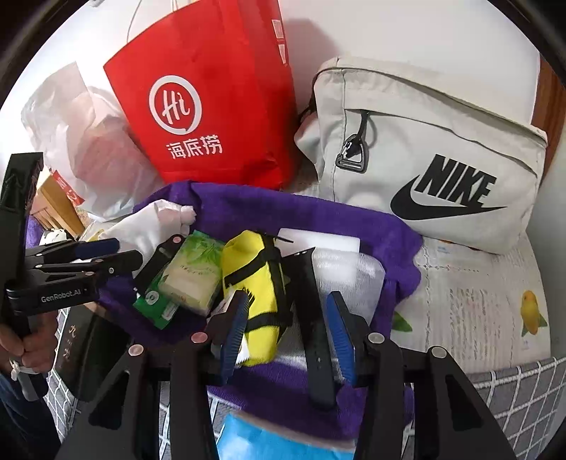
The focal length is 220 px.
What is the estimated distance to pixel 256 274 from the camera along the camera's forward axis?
16.4 cm

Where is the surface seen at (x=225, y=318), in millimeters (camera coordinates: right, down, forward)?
(-27, 34, 89)

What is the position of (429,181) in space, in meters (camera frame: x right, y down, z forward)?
(0.136, -0.057, 0.171)

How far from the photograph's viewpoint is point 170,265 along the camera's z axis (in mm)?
200

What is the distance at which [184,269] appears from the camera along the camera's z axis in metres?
0.200

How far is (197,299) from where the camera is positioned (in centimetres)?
18.5

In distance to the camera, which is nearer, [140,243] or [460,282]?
[460,282]

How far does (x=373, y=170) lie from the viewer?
0.635 feet

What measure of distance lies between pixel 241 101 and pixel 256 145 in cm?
5.6

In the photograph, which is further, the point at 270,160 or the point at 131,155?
the point at 131,155

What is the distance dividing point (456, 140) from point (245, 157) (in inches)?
9.30

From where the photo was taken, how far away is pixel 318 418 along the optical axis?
0.119 m

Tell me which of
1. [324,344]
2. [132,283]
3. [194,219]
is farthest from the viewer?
[194,219]

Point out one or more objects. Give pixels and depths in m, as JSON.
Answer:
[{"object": "yellow pouch", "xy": [258, 282], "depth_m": 0.159}, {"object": "white cloth", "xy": [148, 226], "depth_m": 0.227}, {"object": "purple towel", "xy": [318, 216], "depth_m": 0.231}, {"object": "black strap", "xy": [315, 318], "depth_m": 0.164}]

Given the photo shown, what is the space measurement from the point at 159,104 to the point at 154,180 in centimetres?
17.3

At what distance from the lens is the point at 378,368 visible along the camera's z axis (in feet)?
0.197

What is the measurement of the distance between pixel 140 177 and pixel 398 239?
0.401 meters

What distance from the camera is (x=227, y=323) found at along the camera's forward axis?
0.085 m
